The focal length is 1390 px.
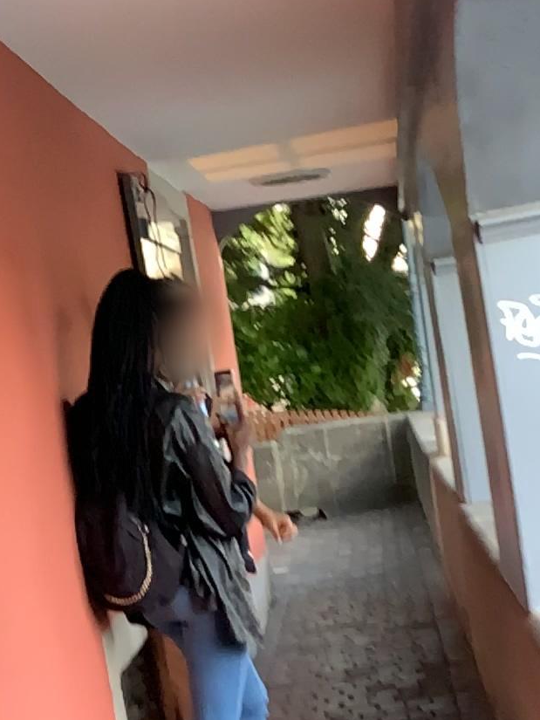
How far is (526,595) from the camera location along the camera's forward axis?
3348 millimetres

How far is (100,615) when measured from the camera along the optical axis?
3.23 m

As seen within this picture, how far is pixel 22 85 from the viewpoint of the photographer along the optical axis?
11.4 feet

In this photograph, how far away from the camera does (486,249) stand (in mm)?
3162

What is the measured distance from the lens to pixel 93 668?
3191 millimetres

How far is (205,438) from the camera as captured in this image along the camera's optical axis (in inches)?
136

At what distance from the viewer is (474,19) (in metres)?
2.70

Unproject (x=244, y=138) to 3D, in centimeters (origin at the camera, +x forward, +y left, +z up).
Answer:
(511, 8, 78)

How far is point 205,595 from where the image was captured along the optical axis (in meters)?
3.30

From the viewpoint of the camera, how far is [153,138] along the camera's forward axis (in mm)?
4819
